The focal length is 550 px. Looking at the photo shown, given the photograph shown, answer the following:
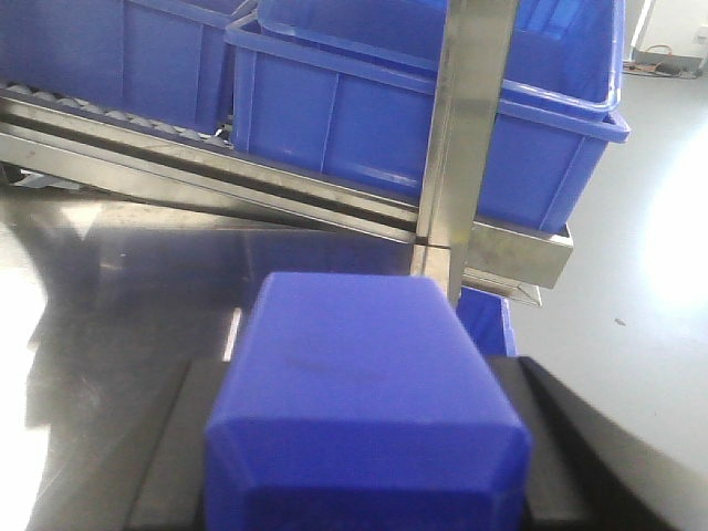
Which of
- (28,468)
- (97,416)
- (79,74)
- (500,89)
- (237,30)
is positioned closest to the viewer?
(28,468)

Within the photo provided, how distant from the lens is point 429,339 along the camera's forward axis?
9.0 cm

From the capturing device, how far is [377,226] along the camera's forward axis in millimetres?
679

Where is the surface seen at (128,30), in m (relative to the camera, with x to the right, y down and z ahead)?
(-0.288, -0.278, 0.700)

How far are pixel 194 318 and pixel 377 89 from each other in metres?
0.34

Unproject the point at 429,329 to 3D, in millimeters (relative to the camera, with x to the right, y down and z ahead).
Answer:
(13, 14, 93)

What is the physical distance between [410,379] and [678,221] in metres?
2.79

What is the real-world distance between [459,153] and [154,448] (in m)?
0.54

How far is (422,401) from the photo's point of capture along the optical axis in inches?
2.92

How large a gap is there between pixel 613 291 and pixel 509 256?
1.48 m

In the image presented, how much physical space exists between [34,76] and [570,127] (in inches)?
27.24

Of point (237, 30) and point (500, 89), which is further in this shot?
point (237, 30)

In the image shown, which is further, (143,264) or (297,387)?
(143,264)

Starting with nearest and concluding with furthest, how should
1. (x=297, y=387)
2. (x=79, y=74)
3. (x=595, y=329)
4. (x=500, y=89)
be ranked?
1. (x=297, y=387)
2. (x=500, y=89)
3. (x=79, y=74)
4. (x=595, y=329)

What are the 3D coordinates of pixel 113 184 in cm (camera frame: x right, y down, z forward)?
(-30.3, -8.1, 68.8)

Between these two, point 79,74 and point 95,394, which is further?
point 79,74

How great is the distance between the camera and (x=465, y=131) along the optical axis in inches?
22.69

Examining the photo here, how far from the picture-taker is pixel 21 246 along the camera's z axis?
1.914ft

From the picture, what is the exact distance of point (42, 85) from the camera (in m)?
0.75

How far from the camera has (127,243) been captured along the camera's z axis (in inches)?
23.81

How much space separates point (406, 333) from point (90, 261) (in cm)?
55.6

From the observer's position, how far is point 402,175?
0.69m

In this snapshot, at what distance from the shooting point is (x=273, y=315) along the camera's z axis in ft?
0.31
